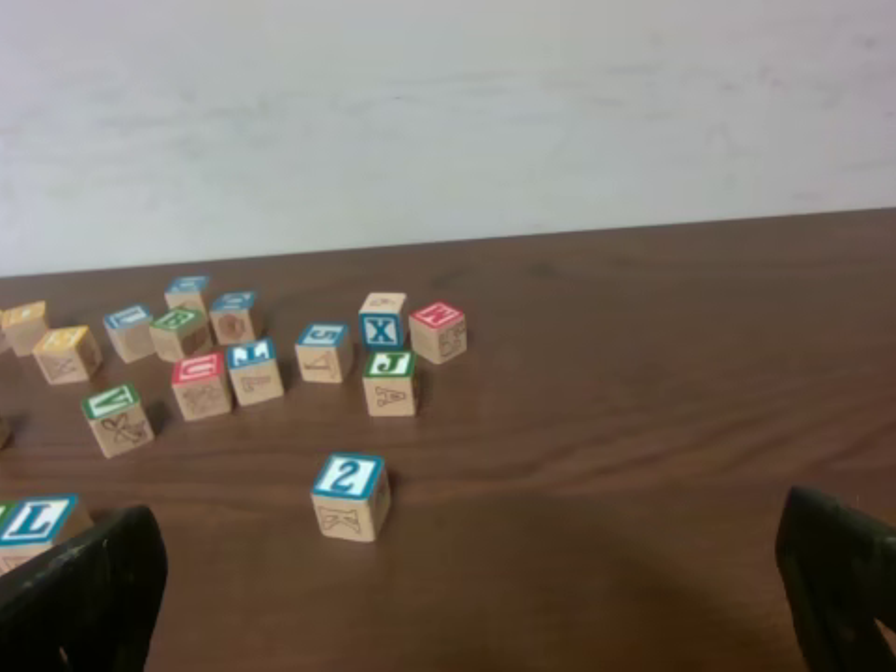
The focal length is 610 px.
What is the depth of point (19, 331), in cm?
46.9
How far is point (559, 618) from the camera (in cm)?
25.9
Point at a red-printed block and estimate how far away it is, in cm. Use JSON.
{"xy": [195, 370], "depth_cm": 38.9}
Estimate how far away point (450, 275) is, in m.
0.553
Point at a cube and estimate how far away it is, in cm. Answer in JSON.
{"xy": [120, 426], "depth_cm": 36.2}
